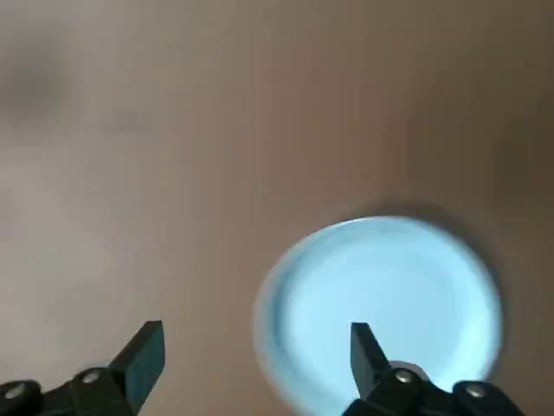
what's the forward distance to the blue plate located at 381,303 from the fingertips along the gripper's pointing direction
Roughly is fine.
approx. 13 cm
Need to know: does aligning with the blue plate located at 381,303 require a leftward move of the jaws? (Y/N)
N
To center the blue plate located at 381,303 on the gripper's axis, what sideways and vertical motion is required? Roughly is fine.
right by 10 cm, down by 4 cm
